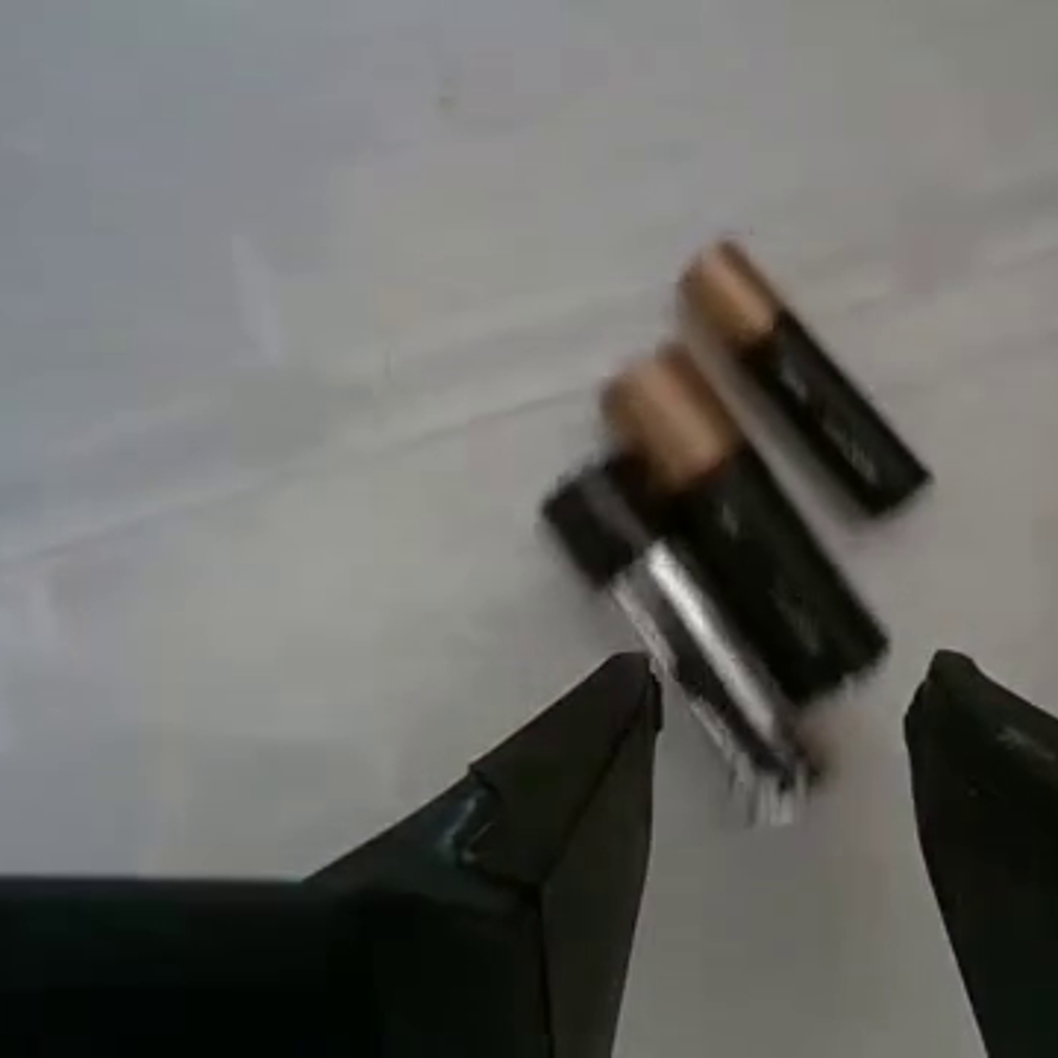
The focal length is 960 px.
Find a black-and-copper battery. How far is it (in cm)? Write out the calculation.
Pixel: (730, 295)
Edges: (697, 256), (904, 501)
Apparent size = sqrt((904 - 697)**2 + (501 - 256)**2) = 321 px
True size ~ 4.6 cm
Distance from the camera = focal length * true size / apparent size = 960 * 4.6 / 321 = 13.8 cm
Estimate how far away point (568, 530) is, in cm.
12.8
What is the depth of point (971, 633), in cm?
14.3
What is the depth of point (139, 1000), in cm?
3.6
